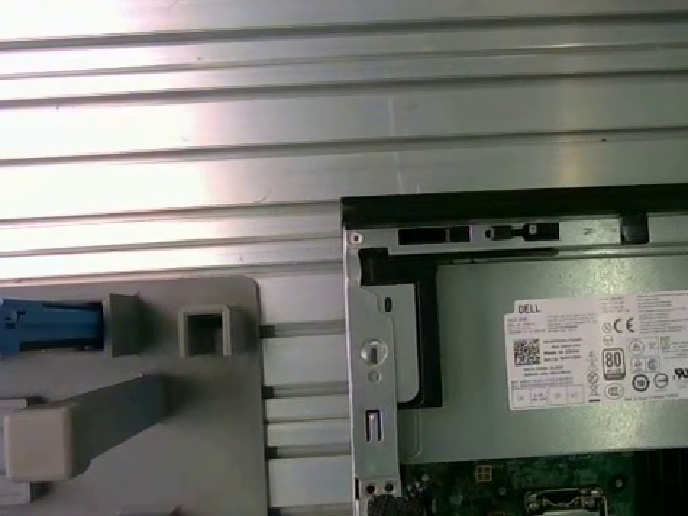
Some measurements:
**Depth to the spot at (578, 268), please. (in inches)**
8.6 in

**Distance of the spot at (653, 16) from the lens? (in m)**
0.393 m

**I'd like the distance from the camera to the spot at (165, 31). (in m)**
0.395 m

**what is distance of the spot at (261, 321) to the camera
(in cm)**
37.7 cm

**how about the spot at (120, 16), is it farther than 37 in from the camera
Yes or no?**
no

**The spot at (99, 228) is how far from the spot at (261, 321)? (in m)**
0.124 m

